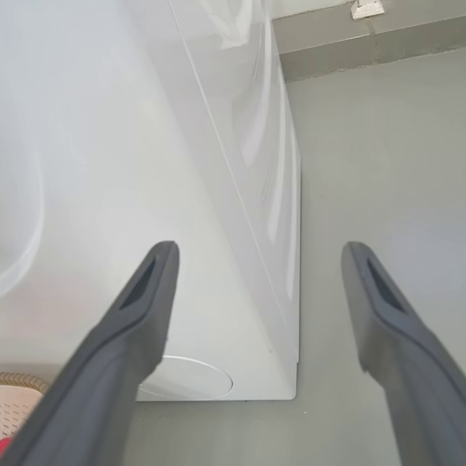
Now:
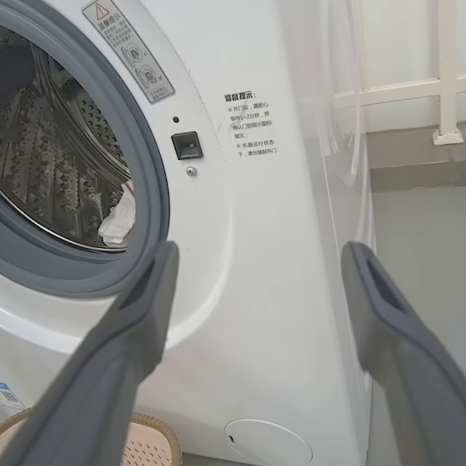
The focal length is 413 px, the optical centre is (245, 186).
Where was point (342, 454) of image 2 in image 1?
[264, 376]
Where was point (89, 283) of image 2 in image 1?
out of view
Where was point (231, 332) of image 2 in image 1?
[79, 255]
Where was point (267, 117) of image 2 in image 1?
out of view
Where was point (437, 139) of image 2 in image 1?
[355, 12]
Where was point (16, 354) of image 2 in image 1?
out of view
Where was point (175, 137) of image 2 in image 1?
out of view
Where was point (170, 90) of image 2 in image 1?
out of view
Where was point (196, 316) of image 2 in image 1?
[29, 241]
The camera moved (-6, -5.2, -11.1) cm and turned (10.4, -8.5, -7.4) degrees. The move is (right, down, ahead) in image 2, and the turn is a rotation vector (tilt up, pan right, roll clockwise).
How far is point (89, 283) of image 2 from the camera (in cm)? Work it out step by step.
In image 1: out of view, so can't triangulate
Depth by eye ≈ 42.0 cm
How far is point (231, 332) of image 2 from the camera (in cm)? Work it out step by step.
In image 1: (79, 255)
Lens distortion: small
With the camera's turn undone = (79, 255) rotated by (-10.4, 8.5, 7.4) degrees = (129, 311)
Disparity in x = 129 − 231 = -102 px
Pixels from centre = 129 − 245 = -116 px
Depth = (focal length × move right − pixels from centre × move ahead) ÷ disparity = (413 × (-6) − (-116) × (-11.1)) ÷ (-102) = (-2478 − 1287.6) ÷ (-102) = -3765.6 ÷ (-102) = 36.9 cm
